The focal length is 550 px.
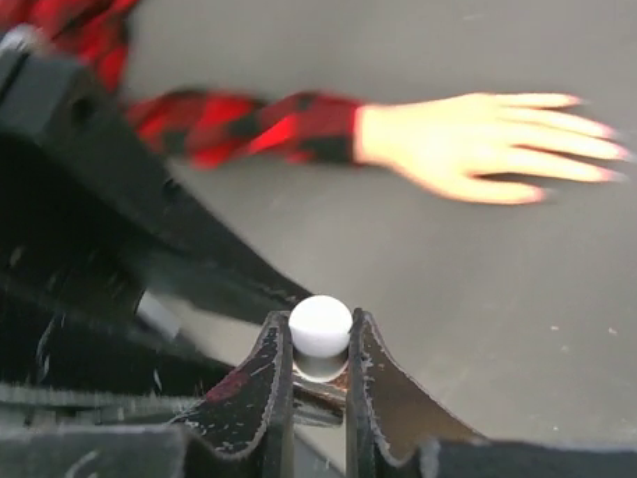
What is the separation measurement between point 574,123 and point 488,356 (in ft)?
0.63

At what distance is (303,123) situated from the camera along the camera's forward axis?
1.462 ft

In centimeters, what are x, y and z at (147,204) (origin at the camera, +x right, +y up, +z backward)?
(-4.2, 0.8, -13.5)

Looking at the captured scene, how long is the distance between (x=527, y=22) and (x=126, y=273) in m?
0.41

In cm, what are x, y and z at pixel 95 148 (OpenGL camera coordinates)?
(-4.9, 2.0, -12.2)

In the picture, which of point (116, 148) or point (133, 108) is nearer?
point (116, 148)

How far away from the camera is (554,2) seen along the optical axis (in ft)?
1.46

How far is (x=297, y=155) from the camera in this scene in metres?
0.46

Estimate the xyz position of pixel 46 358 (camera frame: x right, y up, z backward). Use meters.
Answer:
(-0.055, -0.024, -0.112)

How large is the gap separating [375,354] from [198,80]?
499 mm

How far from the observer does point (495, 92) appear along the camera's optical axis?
44.9 cm

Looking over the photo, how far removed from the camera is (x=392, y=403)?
85 millimetres

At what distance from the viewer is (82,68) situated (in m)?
0.12

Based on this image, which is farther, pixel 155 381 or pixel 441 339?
pixel 441 339

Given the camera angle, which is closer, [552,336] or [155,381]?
[155,381]

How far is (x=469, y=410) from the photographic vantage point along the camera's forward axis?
41.2 cm

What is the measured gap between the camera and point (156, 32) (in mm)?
585

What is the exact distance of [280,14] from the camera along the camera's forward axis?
0.54 meters

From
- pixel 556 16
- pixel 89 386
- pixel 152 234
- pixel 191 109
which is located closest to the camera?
pixel 89 386

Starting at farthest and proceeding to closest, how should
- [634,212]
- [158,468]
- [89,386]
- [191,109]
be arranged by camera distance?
[191,109] → [634,212] → [89,386] → [158,468]

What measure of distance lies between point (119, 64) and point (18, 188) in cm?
52.0

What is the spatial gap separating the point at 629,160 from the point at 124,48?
50.2 cm

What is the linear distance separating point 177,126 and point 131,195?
39.4cm
